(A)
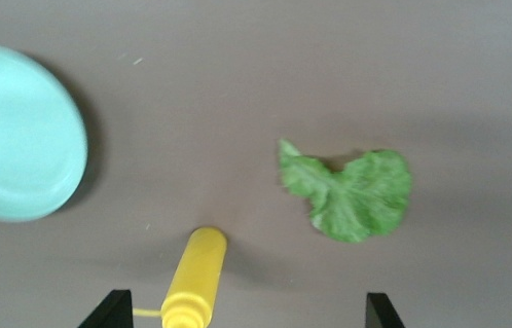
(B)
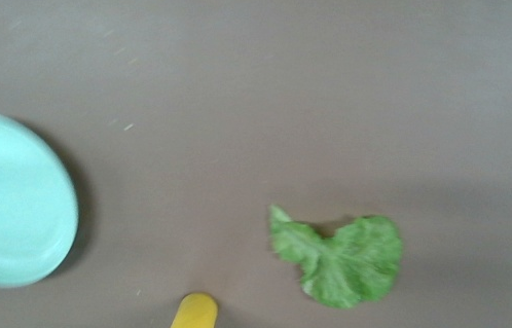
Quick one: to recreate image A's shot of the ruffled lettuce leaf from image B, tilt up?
no

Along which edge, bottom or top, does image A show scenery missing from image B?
bottom

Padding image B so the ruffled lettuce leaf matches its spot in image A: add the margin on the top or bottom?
bottom

